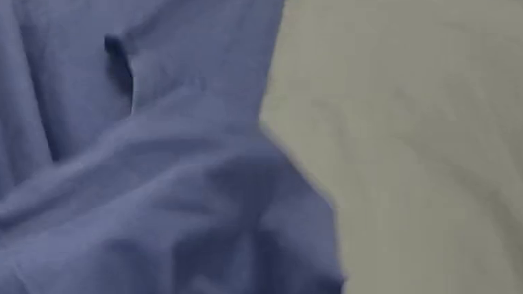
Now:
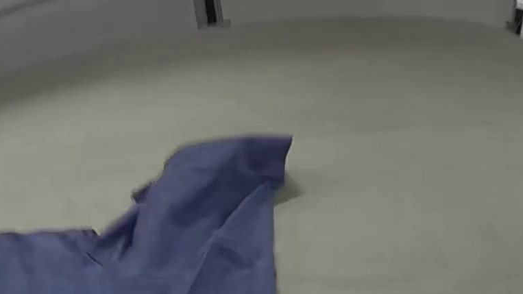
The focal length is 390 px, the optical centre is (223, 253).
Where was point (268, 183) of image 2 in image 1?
out of view
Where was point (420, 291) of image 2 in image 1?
[406, 9]
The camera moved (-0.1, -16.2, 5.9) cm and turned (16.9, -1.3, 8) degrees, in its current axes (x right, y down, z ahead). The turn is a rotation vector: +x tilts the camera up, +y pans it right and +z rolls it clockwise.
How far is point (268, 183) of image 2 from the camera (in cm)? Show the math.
In image 1: out of view, so can't triangulate
Estimated depth ≈ 31.8 cm
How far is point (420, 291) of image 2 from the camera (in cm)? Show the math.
In image 1: (406, 9)
Lens distortion: too large to triangulate
Estimated depth ≈ 24.2 cm
